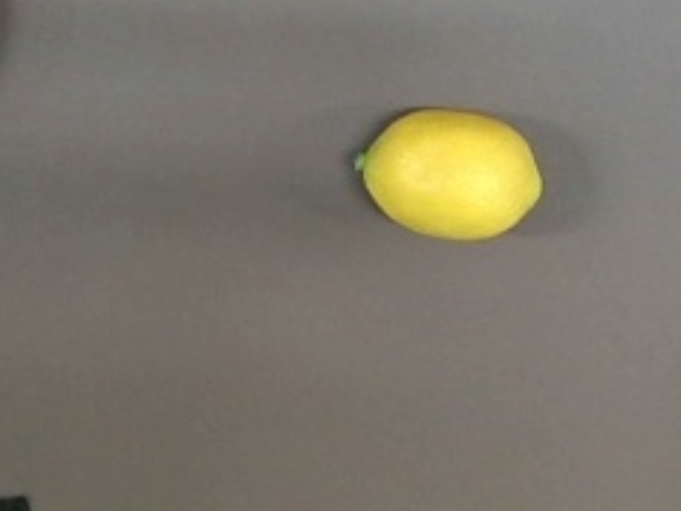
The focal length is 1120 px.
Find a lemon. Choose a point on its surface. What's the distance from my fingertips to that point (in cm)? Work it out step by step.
Where the fingertips would meet: pixel (366, 509), depth ≈ 16.4 cm
Lemon: pixel (451, 177), depth ≈ 53.1 cm
Ahead = object depth - fingertip depth = 53.1 - 16.4 = 36.7 cm
Right of the fingertips ≈ 1.6 cm
Down from the fingertips ≈ -2.4 cm
Total distance = sqrt(ahead^2 + right^2 + down^2) = sqrt(36.7^2 + 1.6^2 + (-2.4)^2) = 36.8 cm
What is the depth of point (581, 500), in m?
0.624
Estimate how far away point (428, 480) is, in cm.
62.6
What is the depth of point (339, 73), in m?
0.583
